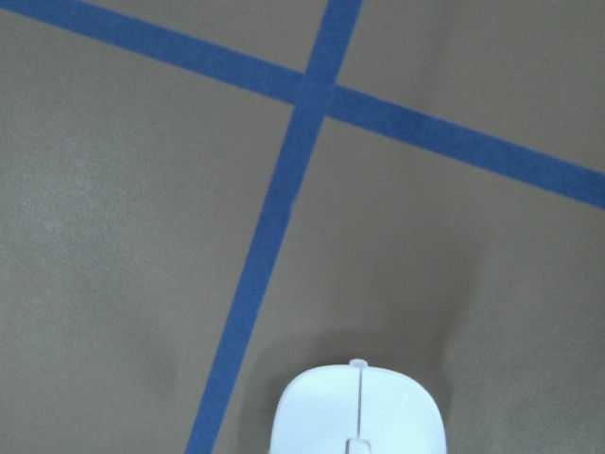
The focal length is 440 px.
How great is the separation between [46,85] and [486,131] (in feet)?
0.50

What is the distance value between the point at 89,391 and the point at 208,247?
0.08m

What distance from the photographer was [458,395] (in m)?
0.16

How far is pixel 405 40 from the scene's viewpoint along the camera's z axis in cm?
13.9

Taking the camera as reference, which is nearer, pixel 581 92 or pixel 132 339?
pixel 581 92

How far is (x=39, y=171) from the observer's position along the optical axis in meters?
0.16

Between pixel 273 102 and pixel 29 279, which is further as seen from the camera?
pixel 29 279

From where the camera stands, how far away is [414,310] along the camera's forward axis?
15.7cm

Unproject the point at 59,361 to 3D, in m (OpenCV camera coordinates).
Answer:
(-0.099, 0.054, 0.178)

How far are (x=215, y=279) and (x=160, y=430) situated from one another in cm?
6.9

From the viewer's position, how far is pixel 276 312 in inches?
6.40

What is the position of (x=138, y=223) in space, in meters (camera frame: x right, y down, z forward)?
(-0.061, -0.002, 0.162)

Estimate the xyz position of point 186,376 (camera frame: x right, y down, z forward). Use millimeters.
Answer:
(-45, 58, 172)

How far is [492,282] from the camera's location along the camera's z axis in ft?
0.50

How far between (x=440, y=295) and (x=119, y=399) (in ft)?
0.43

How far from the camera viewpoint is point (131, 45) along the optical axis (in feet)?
0.49

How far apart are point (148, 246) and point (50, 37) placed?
80 mm

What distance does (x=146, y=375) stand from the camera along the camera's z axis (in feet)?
0.57

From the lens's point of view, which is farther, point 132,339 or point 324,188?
point 132,339

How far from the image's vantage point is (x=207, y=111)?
150mm

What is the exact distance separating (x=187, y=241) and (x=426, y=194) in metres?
0.09
